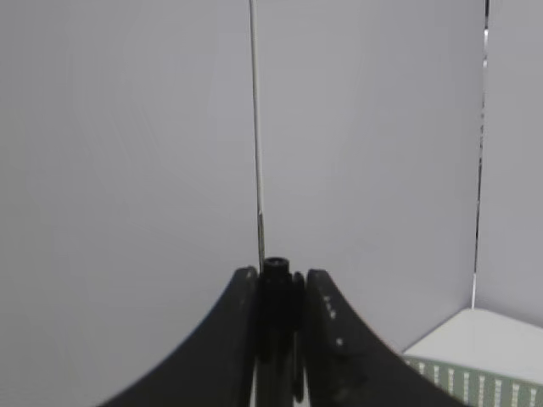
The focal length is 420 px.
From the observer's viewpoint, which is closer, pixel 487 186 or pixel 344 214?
pixel 344 214

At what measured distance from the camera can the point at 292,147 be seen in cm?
38.6

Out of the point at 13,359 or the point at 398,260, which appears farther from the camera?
the point at 398,260

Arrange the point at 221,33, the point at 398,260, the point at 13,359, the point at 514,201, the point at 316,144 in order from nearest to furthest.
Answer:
the point at 13,359
the point at 221,33
the point at 316,144
the point at 398,260
the point at 514,201

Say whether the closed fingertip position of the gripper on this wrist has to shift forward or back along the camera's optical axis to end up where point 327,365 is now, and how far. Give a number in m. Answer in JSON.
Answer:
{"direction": "back", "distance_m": 0.044}

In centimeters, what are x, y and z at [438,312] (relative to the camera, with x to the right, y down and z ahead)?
(23.5, 17.4, 59.4)

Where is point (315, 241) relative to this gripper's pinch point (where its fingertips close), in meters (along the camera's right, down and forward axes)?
(0.040, 0.016, 0.289)

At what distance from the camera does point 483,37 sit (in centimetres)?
61.6

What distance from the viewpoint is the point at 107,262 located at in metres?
0.278

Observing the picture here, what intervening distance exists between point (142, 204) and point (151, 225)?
1.6 cm

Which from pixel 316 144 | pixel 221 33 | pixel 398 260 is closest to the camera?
pixel 221 33

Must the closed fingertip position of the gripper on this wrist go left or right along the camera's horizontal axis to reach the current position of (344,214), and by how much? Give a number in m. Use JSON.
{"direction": "right", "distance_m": 0.073}

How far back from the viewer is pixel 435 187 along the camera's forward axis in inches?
22.21

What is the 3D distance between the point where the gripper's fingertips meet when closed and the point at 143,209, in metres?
0.195

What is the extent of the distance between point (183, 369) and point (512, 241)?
0.665 metres

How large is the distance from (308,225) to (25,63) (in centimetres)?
26.1

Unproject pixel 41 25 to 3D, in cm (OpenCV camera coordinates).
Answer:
(-13.5, -9.6, 24.6)

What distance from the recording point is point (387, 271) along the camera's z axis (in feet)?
1.632

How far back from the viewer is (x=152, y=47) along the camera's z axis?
291 millimetres

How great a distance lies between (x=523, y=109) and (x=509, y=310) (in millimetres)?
298

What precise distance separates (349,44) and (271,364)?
14.80 inches

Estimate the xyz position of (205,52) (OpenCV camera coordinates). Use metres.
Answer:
(-0.050, -0.104, 0.319)

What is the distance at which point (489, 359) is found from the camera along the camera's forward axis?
503 millimetres

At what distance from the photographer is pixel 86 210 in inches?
10.53

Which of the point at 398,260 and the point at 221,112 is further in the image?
the point at 398,260

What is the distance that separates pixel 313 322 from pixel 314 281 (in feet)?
0.047

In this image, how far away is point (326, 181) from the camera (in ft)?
1.374
